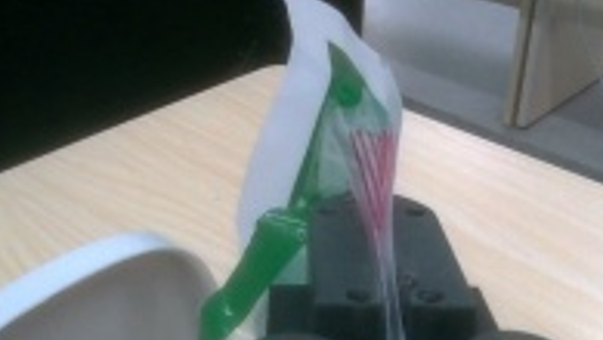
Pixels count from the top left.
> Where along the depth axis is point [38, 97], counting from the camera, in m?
0.944 m
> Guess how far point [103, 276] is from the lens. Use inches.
5.7 in
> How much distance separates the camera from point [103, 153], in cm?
54.9 cm
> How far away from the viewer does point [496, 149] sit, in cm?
53.3 cm
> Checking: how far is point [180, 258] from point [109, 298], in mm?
20 mm
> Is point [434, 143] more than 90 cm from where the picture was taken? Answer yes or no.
no
